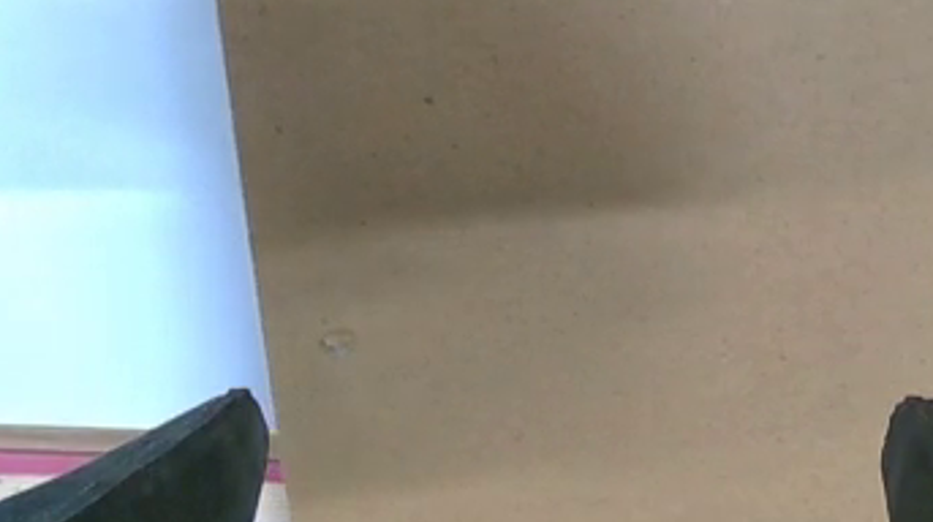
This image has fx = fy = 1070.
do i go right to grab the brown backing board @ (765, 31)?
yes
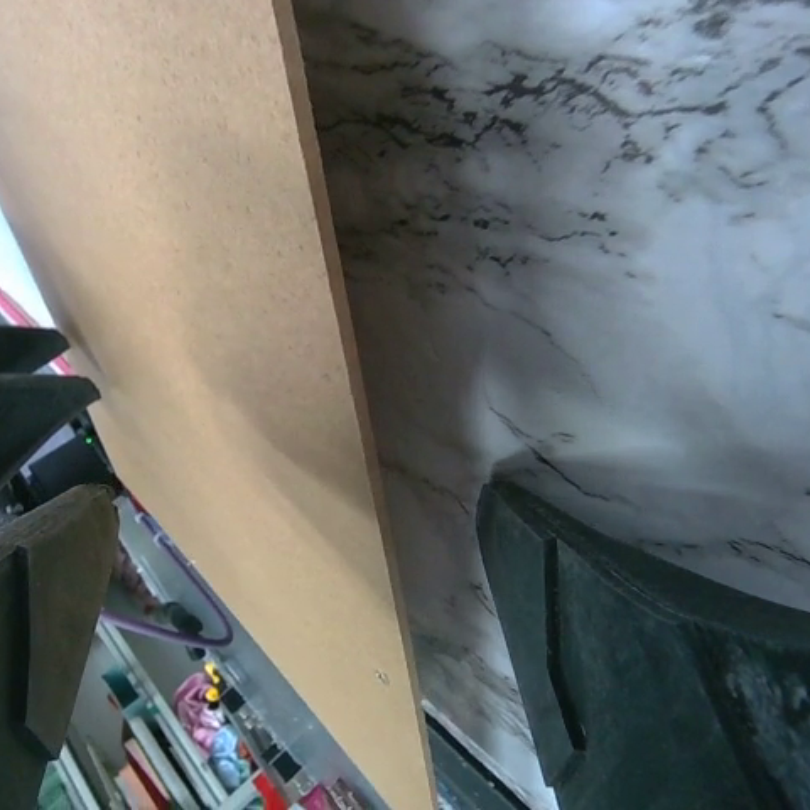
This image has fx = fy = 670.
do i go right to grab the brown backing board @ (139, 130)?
no
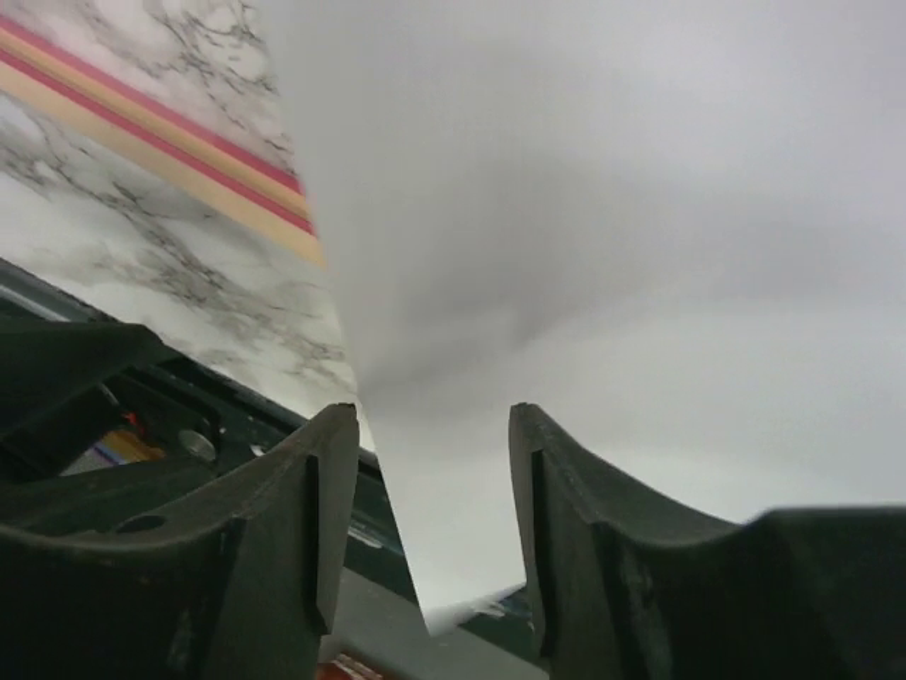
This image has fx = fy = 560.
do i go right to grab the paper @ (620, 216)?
yes
